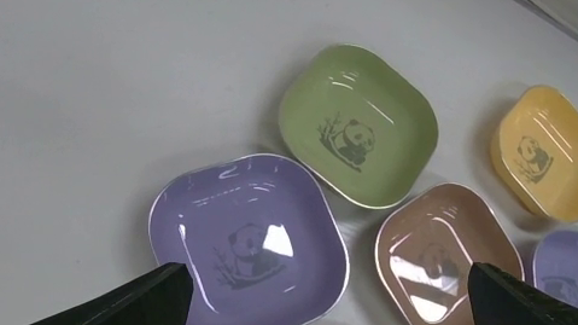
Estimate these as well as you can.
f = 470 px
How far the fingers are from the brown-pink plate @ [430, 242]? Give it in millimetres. 330 millimetres in a straight line.
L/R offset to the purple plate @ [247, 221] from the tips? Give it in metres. Around 0.077 metres left.
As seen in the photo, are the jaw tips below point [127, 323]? No.
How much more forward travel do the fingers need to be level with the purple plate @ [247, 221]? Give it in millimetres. About 172 millimetres along the axis.
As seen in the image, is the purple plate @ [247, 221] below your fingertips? No.
